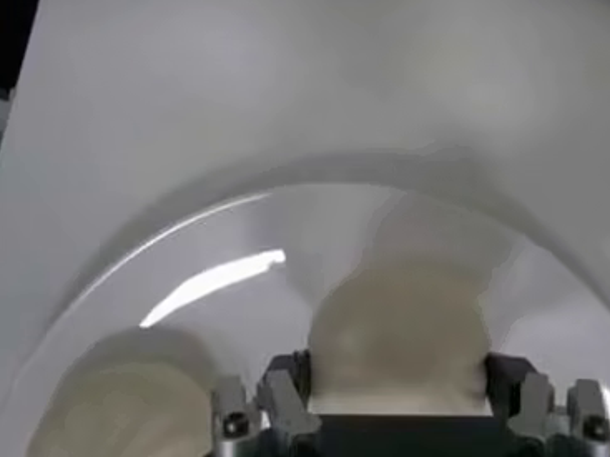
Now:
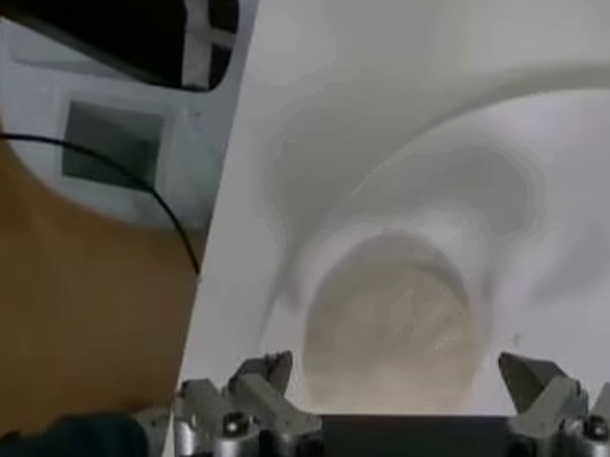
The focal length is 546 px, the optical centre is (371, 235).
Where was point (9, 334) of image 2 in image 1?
out of view
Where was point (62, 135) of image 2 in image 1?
out of view
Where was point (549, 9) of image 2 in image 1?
[326, 85]
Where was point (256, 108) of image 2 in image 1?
[14, 176]
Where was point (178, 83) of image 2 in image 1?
hidden
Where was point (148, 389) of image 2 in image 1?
hidden
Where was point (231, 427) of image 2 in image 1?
on the gripper
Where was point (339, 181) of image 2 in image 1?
[102, 259]
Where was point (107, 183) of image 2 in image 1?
out of view
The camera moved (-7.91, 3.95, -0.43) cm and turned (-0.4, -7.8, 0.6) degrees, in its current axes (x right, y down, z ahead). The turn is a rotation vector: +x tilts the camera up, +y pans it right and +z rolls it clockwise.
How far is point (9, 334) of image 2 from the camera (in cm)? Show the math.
Match in image 1: out of view, so can't triangulate
Depth by eye ~ 114.2 cm
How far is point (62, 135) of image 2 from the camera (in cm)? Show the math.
Match in image 1: out of view, so can't triangulate
Depth by eye ~ 89.0 cm
